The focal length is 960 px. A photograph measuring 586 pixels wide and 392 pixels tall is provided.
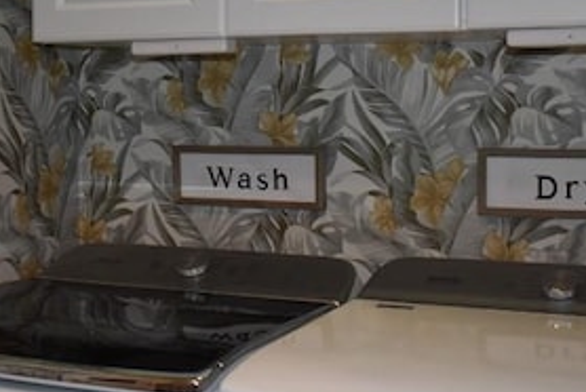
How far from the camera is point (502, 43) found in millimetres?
1938

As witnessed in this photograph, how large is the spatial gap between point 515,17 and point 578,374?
0.59 m

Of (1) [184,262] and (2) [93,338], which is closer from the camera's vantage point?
(2) [93,338]

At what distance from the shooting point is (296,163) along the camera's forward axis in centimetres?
211

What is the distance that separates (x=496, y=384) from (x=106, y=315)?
0.73 metres

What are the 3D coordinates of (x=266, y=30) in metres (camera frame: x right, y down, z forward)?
(-0.05, -0.31, 1.77)

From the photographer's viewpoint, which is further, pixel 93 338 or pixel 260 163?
pixel 260 163

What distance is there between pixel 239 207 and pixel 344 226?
25 centimetres

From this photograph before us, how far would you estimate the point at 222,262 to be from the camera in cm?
210

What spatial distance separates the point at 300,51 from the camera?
6.88 ft

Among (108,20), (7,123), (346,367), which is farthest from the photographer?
(7,123)

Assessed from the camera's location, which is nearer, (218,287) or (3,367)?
(3,367)

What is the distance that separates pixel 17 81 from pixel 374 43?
86 centimetres

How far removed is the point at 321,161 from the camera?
2092mm

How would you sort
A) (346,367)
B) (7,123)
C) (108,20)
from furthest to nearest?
(7,123) > (108,20) > (346,367)

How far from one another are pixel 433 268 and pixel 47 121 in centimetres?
100

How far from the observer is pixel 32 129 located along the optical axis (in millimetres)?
2307

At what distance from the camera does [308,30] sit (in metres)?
1.74

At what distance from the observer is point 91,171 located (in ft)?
7.57

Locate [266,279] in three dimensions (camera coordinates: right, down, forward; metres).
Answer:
(-0.06, 0.17, 2.03)

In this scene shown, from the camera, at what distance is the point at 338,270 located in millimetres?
2022

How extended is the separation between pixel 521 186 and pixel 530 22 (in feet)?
1.42

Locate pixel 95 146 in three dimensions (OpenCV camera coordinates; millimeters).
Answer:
(-476, -119, 2297)
